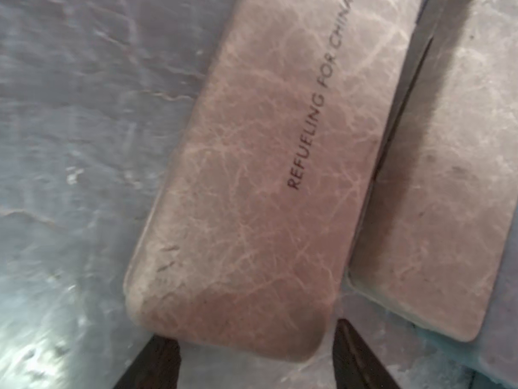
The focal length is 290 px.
<question>How far is the brown case at column 266, row 155 displaced sideways from the gripper fingers?</question>
<answer>3 mm right to line up with the brown case at column 266, row 155.</answer>
<question>vertical distance from gripper axis to the brown case at column 266, row 155 (end-effector frame)?</question>
<answer>Moving 54 mm up aligns it.</answer>
<question>Distance the end effector must still advance to draw level with the brown case at column 266, row 155?</question>
<answer>19 mm along the approach axis.</answer>
